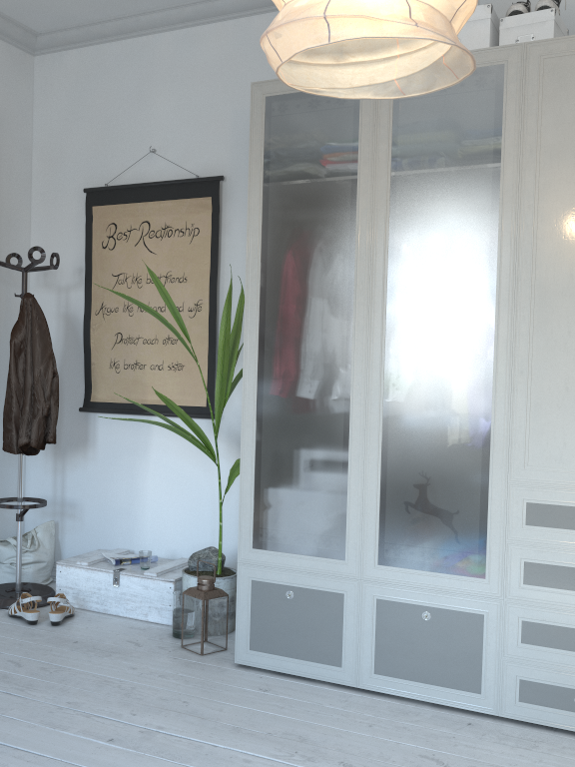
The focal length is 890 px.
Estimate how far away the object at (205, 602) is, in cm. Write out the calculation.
Edge pixels: (200, 561), (198, 654)
Actual span ≈ 37.1 cm
Span in the image = sqrt((200 - 198)^2 + (654 - 561)^2) = 93 px
Distance from the camera = focal length * actual span / span in the image = 890 * 37.1 / 93 = 355.0 cm
